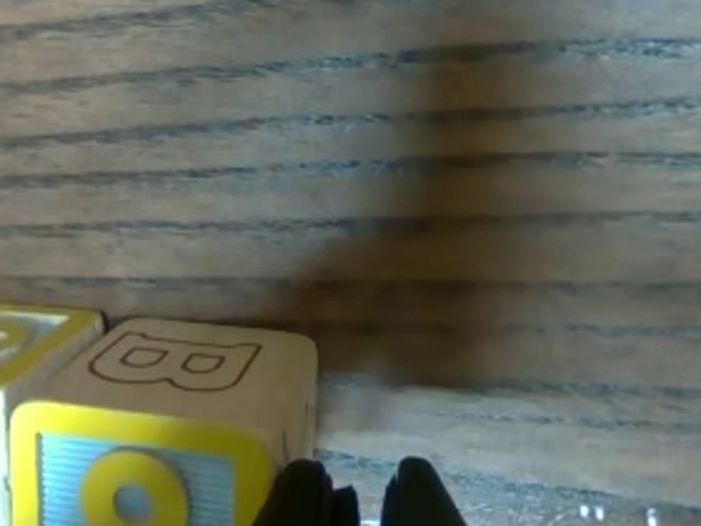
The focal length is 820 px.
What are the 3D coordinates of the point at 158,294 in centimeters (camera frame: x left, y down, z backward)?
(2.7, 0.4, -11.5)

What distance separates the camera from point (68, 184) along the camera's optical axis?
0.113m

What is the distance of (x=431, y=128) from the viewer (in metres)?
0.105

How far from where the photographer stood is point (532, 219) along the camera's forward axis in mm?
106

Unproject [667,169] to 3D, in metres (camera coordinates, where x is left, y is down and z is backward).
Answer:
(-0.040, -0.012, -0.103)

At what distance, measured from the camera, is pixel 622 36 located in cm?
10.0

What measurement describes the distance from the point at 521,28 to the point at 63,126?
0.063m

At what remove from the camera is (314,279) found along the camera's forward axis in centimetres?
11.2

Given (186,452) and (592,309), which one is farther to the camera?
(592,309)

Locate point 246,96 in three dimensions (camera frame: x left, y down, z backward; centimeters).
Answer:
(1.4, -2.2, -10.7)

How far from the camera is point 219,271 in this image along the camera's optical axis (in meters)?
0.113

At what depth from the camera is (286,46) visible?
4.13 inches

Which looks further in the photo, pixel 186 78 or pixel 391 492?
pixel 186 78

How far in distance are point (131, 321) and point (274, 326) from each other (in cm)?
2.0

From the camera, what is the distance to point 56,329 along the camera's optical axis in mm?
110

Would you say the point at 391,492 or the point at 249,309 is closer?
the point at 391,492

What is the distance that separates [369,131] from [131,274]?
0.129 ft

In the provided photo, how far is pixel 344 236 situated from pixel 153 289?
0.028 metres

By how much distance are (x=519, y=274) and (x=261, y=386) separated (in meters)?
0.037

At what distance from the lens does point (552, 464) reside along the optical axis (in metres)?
0.114
